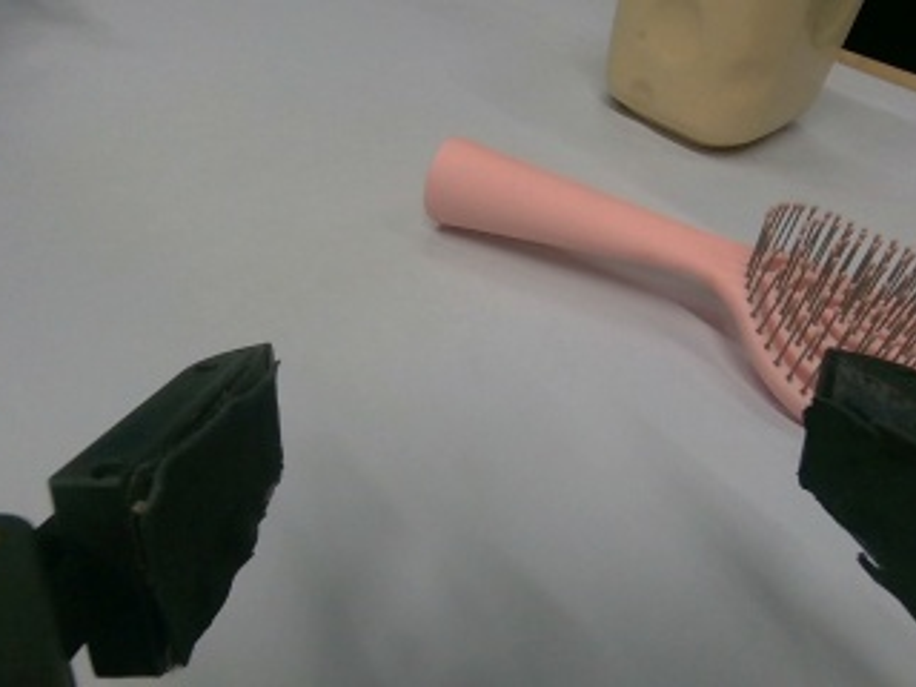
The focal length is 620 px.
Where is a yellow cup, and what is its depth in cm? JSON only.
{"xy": [728, 67], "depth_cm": 25.0}
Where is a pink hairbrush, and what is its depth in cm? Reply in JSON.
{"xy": [788, 287], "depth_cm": 18.4}
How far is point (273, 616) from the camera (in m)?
0.129
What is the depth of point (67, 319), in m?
0.184
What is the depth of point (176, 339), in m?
0.181
